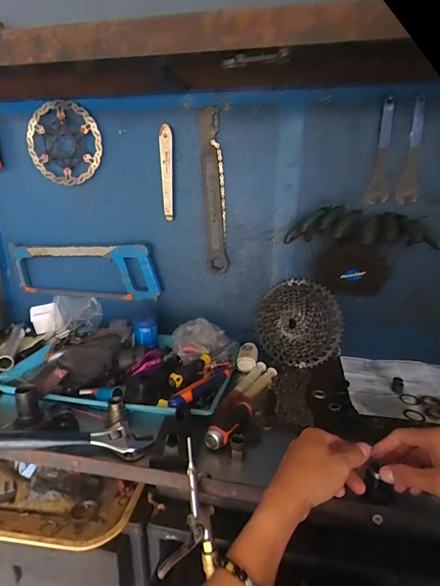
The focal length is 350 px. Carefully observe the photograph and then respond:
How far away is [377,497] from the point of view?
421mm

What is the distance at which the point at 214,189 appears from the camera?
75.1cm

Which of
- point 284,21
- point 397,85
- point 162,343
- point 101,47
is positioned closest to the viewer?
point 284,21

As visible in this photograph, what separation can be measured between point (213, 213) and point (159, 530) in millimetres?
595

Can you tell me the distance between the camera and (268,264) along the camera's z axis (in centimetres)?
78.9

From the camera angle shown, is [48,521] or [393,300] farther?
[393,300]

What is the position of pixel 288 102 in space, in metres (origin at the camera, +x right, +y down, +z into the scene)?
(0.134, -0.371, 0.672)

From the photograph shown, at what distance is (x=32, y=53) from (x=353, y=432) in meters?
0.80

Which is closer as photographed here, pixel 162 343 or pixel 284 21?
pixel 284 21

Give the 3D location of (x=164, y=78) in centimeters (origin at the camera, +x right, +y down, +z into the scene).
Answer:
(-11.0, -42.2, 67.9)

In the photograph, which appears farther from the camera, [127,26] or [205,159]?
[205,159]

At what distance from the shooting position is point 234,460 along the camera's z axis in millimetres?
509

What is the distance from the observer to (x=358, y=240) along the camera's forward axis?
623 millimetres

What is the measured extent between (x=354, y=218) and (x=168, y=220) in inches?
15.67

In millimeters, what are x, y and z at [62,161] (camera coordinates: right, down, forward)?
(-364, -304, 798)

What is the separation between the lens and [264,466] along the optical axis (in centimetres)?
56.3

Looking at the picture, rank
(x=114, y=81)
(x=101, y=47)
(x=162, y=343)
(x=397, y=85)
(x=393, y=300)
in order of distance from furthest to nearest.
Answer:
(x=162, y=343), (x=393, y=300), (x=114, y=81), (x=397, y=85), (x=101, y=47)

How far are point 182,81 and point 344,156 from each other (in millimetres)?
352

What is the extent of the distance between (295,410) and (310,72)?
24.19 inches

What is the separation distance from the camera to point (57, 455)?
499 mm

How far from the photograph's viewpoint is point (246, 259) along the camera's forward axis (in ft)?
2.61

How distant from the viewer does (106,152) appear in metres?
0.79

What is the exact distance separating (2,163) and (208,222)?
0.53m
